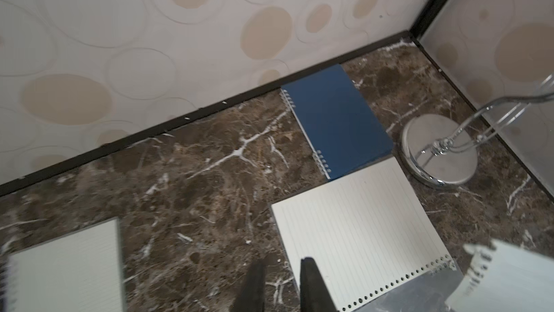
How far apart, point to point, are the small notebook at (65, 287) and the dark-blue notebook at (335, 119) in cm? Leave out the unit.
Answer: 50.6
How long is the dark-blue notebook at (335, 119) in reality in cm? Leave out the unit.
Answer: 21.7
